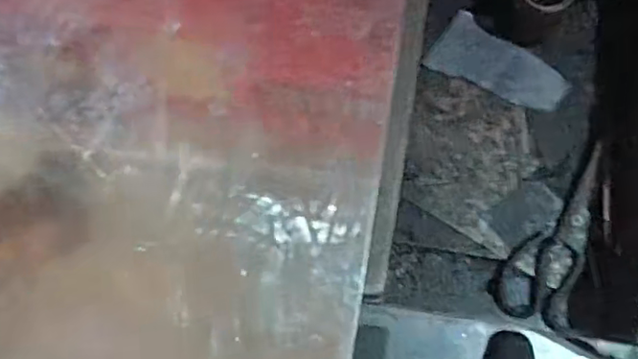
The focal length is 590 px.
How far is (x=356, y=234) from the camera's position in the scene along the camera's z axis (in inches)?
22.15

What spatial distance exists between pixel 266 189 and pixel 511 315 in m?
0.29

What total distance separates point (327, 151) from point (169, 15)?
0.21 m

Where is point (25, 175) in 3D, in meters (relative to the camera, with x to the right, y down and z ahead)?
(-0.289, -0.003, 0.589)

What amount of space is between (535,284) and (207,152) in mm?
370

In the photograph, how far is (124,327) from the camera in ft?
1.85

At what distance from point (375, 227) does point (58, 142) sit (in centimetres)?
32.3

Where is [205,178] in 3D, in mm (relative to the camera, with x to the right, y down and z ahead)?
(-110, -1, 576)

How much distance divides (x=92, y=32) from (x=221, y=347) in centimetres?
33.9

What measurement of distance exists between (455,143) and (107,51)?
0.38 meters

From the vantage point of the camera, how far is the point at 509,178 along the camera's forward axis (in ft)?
2.11

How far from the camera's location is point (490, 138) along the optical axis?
2.155 feet

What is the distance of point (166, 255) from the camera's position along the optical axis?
1.872 ft

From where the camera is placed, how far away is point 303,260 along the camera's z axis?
22.10 inches

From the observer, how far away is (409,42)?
59.7 cm

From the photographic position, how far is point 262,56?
603mm

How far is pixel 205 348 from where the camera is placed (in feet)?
1.82

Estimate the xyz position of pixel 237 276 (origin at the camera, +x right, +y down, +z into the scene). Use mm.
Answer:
(-78, 93, 562)

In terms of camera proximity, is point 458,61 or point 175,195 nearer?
point 175,195

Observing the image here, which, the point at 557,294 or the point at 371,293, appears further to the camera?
the point at 557,294
